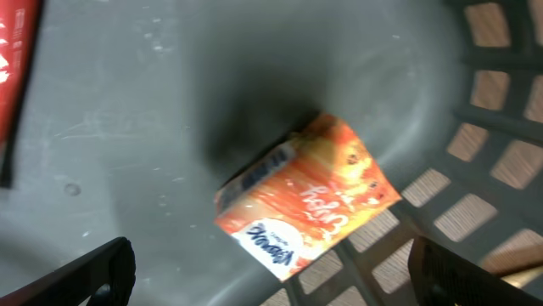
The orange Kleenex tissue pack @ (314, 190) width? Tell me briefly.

The orange Kleenex tissue pack @ (314, 190): about 70 millimetres.

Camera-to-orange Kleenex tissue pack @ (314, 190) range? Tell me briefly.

Looks like 118 millimetres.

